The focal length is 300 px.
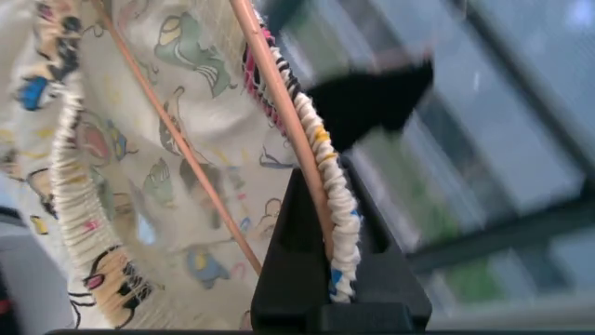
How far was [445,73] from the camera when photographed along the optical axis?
1.11m

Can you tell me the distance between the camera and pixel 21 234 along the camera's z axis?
752 millimetres

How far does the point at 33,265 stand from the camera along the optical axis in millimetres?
744

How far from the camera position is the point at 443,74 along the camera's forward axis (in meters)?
1.10
